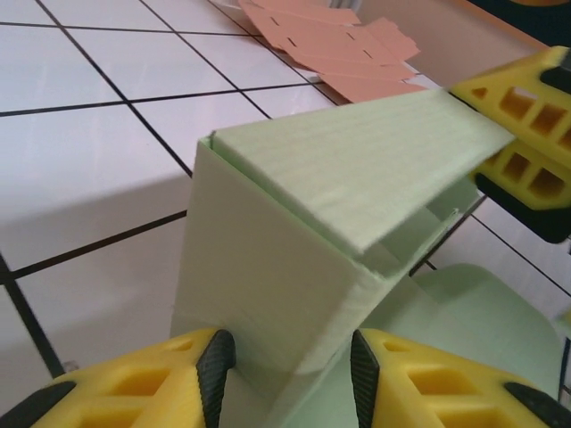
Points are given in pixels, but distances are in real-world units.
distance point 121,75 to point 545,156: 25.9 cm
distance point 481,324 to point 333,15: 50.6 cm
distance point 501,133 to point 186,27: 32.6 cm
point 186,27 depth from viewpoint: 35.0 cm
